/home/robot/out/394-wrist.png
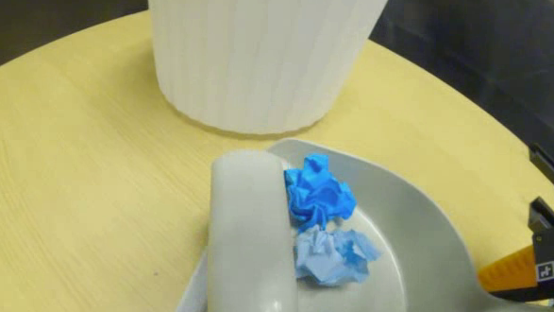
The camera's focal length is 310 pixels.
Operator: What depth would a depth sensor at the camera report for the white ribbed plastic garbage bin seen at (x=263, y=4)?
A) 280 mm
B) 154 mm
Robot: B
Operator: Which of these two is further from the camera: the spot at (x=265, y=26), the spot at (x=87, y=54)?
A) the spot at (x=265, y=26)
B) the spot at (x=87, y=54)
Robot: B
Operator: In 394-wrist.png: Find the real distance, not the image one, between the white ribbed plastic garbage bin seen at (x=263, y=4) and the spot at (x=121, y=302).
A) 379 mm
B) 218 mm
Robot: B
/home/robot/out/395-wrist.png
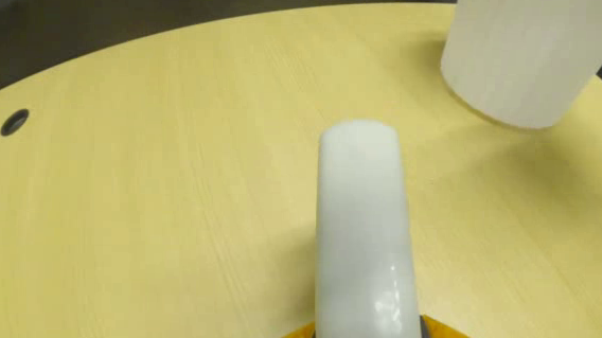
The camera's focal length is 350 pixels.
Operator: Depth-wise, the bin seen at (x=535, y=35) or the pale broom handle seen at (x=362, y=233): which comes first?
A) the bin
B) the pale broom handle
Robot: B
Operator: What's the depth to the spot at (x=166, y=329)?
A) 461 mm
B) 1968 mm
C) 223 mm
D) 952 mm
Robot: C
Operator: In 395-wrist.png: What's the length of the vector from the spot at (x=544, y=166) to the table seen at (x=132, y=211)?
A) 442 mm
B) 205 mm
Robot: A
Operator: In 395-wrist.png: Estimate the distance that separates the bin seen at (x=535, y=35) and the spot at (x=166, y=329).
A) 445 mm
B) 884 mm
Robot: A
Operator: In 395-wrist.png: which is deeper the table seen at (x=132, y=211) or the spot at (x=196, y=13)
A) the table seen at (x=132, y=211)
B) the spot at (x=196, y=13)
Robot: B
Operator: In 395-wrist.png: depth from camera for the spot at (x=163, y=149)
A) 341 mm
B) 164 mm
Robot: A
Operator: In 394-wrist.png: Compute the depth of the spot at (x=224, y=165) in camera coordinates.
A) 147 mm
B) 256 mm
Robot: A
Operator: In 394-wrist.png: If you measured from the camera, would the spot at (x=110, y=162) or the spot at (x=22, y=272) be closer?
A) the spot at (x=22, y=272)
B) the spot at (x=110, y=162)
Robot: A
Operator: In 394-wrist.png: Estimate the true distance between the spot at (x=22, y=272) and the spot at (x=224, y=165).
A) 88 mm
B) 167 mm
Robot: B
